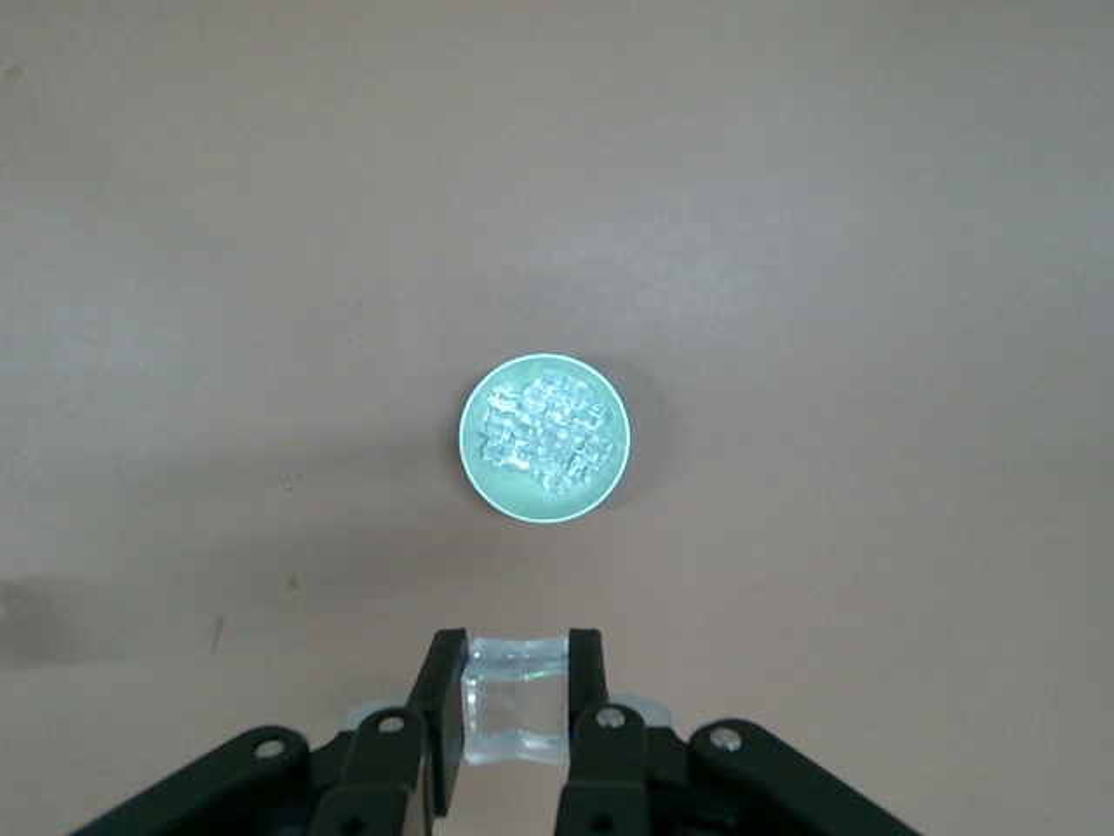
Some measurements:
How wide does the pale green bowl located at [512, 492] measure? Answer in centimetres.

It's about 13.4 cm across.

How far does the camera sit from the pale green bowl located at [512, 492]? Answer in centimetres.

The depth is 55.7 cm.

